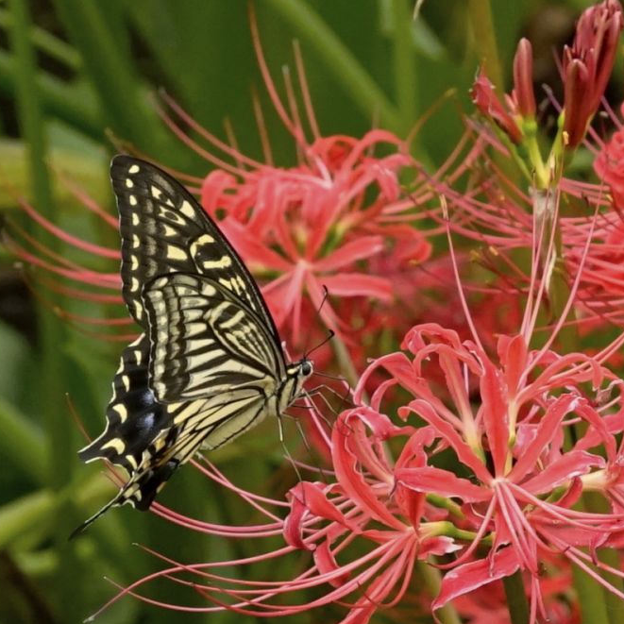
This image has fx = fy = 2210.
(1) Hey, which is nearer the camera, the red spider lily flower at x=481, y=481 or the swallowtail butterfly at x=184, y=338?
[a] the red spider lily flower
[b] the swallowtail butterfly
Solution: [a]
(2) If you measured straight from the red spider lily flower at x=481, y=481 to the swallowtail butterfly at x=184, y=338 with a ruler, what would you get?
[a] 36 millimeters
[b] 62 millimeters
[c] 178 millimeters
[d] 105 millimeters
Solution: [d]
